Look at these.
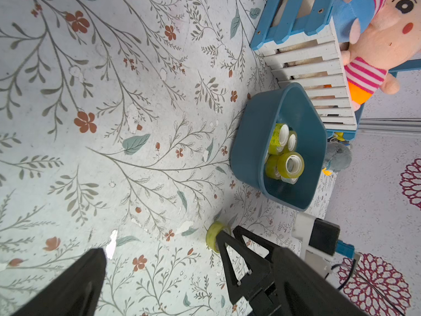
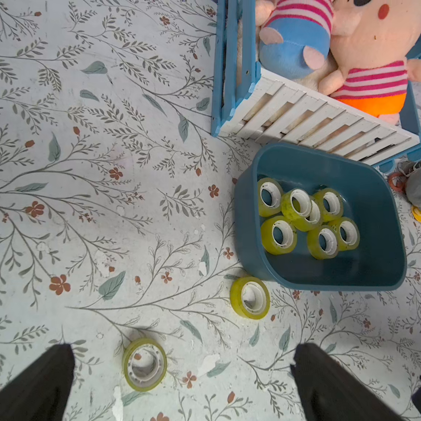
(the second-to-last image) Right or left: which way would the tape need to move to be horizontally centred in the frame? left
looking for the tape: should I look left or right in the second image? left
